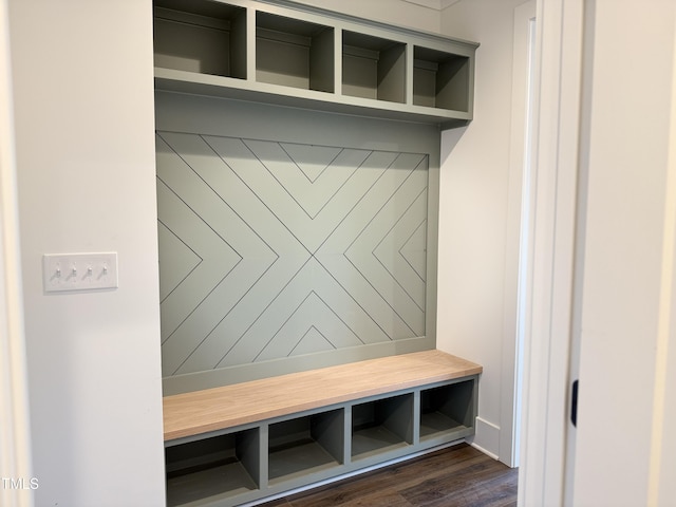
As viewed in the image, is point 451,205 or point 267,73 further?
point 451,205

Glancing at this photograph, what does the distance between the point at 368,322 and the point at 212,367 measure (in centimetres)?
96

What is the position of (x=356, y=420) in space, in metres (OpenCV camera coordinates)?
(0.11, 1.03, 2.98)

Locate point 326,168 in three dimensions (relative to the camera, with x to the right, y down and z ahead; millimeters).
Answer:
(-63, -482, 2756)

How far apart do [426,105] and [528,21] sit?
2.45 feet

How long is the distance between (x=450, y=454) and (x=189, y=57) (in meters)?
2.59

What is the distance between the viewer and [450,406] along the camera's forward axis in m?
3.12

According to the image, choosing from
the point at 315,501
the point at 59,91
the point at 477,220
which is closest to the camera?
the point at 59,91

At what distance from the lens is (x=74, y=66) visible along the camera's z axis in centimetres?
160

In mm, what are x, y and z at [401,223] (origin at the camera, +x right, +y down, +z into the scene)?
(399, -188, 3037)

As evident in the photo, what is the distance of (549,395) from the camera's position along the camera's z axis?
78 centimetres

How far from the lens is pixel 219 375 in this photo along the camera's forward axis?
8.22 feet

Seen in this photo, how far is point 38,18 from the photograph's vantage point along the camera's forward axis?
5.06 feet

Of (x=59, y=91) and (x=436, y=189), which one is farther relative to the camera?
(x=436, y=189)

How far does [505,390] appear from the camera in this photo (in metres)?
2.74

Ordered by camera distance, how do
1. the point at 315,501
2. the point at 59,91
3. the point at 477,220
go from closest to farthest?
the point at 59,91 < the point at 315,501 < the point at 477,220

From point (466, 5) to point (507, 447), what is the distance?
2575 mm

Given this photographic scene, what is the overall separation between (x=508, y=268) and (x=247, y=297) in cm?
144

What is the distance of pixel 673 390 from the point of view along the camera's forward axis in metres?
0.59

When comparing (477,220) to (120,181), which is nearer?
(120,181)

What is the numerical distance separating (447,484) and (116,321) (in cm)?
186

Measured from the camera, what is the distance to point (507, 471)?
267cm

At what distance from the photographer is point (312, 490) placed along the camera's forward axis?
2.48 meters
